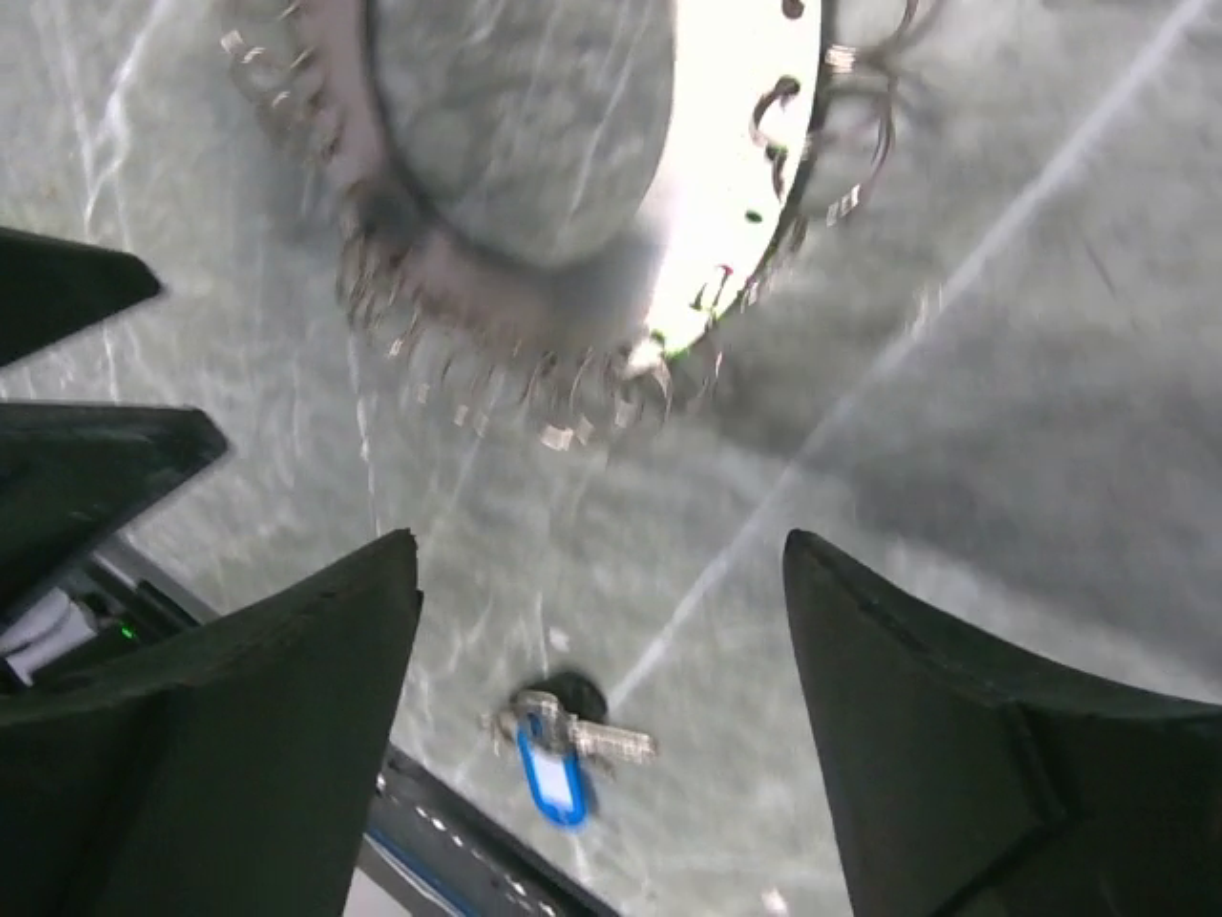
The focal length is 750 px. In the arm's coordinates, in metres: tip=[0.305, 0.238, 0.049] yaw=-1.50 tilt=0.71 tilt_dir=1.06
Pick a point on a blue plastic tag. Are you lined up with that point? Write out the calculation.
Blue plastic tag: pixel (554, 774)
Going straight down, the gripper lands at: (701, 466)
Error right in the picture: about -0.049 m
Error up in the picture: about -0.141 m
Picture right, in the arm's axes = (cos(yaw), sin(yaw)) = (cos(-1.50), sin(-1.50)) = (0.071, -0.997)
Picture up, in the arm's axes = (-sin(yaw), cos(yaw)) = (0.997, 0.071)
Move = error right * picture right + error up * picture up = -0.049 * (0.071, -0.997) + (-0.141) * (0.997, 0.071) = (-0.144, 0.039) m
Target = tip + move = (0.305, 0.238) + (-0.144, 0.039) = (0.161, 0.277) m
Distance to move = sqrt((-0.144)^2 + 0.039^2) = 0.149 m
Lined up (within 0.02 m)? 0.149 >= 0.02, so no
